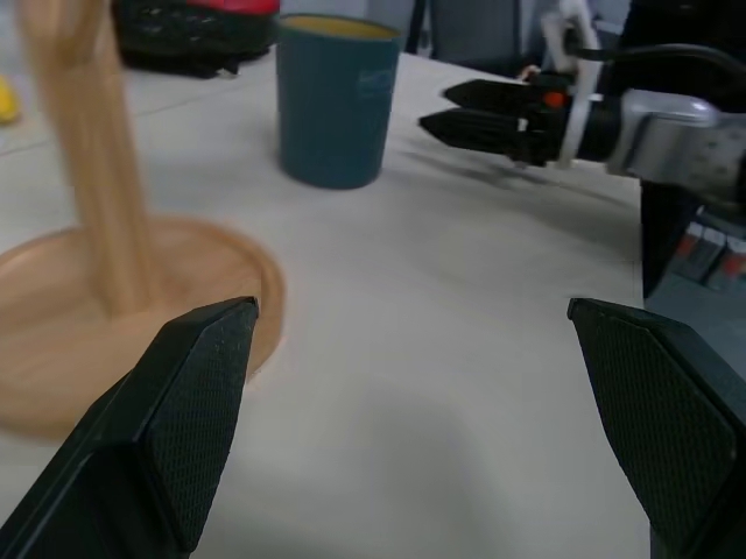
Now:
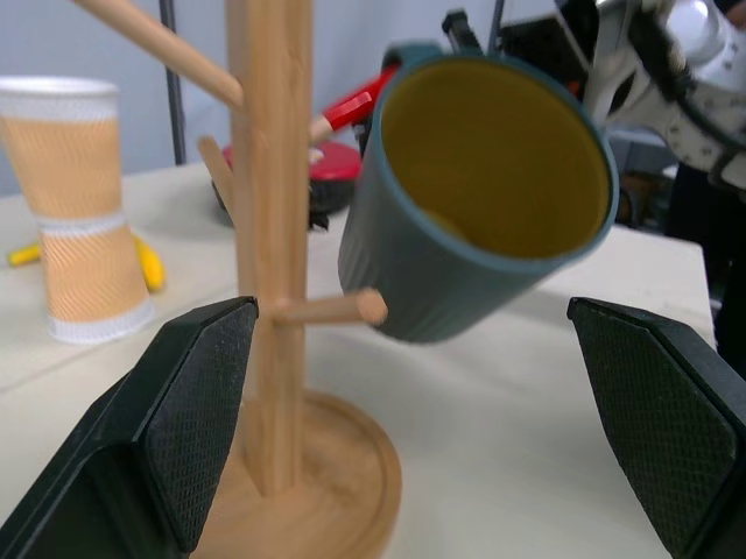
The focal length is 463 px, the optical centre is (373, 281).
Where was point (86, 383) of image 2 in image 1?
out of view
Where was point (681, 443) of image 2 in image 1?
on the gripper
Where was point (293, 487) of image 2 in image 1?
[150, 307]
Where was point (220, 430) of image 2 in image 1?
on the gripper
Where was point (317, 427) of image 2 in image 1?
[191, 252]
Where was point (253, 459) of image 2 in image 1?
[90, 269]
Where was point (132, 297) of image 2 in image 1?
out of view
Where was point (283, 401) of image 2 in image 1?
[109, 181]
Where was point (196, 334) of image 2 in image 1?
on the gripper
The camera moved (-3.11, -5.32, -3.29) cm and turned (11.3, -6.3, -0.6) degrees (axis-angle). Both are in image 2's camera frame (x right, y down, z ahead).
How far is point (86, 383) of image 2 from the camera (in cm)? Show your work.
Same point in image 1: out of view, so can't triangulate
Depth by eye ≈ 29.1 cm
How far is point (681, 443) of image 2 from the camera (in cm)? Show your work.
Same point in image 1: it moves with the camera, so can't triangulate
Depth by eye ≈ 6.7 cm
